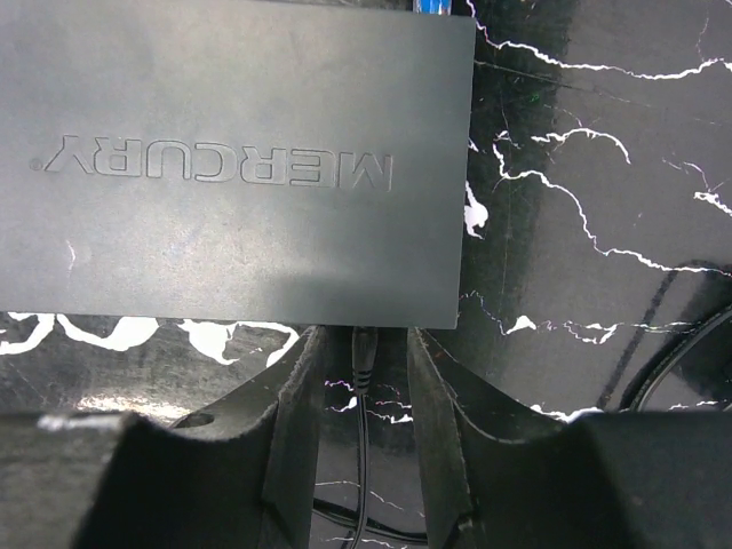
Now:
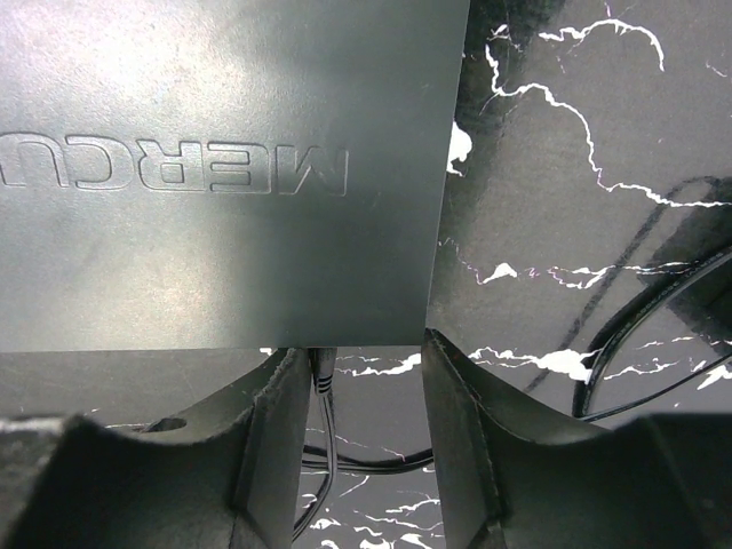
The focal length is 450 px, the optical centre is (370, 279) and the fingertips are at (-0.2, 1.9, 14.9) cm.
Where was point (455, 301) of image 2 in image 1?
[483, 350]
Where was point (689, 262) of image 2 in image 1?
[692, 322]
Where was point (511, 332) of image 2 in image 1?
[537, 384]
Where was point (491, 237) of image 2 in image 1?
[509, 291]
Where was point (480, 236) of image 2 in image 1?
[501, 290]
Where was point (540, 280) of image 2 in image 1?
[557, 334]
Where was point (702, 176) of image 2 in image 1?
[682, 245]
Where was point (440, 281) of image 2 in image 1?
[468, 330]
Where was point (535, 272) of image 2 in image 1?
[552, 326]
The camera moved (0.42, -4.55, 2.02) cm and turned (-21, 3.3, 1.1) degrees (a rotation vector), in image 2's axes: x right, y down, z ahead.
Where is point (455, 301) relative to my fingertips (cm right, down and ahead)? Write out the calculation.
In image 1: (483, 350)
Lens distortion: small
Without the rotation = (483, 350) rotated by (21, -3.3, -1.1) degrees = (456, 181)
Shift in y = 181 - 301 = -120 px
Pixels from centre = 181 - 279 = -98 px
Depth = (focal length · move down - pixels from centre · move ahead) / shift = (450 · (-4.55) - (-98) · 2.02) / (-120) = (-2047.5 - (-197.96)) / (-120) = -1849.54 / (-120) = 15.4 cm
Right of the camera = (x - centre x) · depth / focal length = (455 - 370) · 15.4 / 450 = 2.9 cm
Down from the camera = (y - centre y) · depth / focal length = (301 - 279) · 15.4 / 450 = 0.8 cm
Offset = (right, down, depth) - fingertips = (2.9, 0.8, 15.4) - (-0.2, 1.9, 14.9) = (3.1, -1.1, 0.5) cm
Between the fingers? maybe
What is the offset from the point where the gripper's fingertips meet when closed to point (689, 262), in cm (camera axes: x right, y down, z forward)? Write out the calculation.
In image 1: (692, 322)
Lens distortion: small
Without the rotation = (692, 322) rotated by (21, -3.3, -1.1) degrees = (664, 149)
Shift in y = 149 - 262 = -113 px
Pixels from centre = 149 - 279 = -130 px
Depth = (focal length · move down - pixels from centre · move ahead) / shift = (450 · (-4.55) - (-130) · 2.02) / (-113) = (-2047.5 - (-262.6)) / (-113) = -1784.9 / (-113) = 15.8 cm
Right of the camera ≈ 11.4 cm
Down from the camera ≈ -0.6 cm
Offset = (right, down, depth) - fingertips = (11.4, -0.6, 15.8) - (-0.2, 1.9, 14.9) = (11.6, -2.5, 0.9) cm
Between the fingers? no
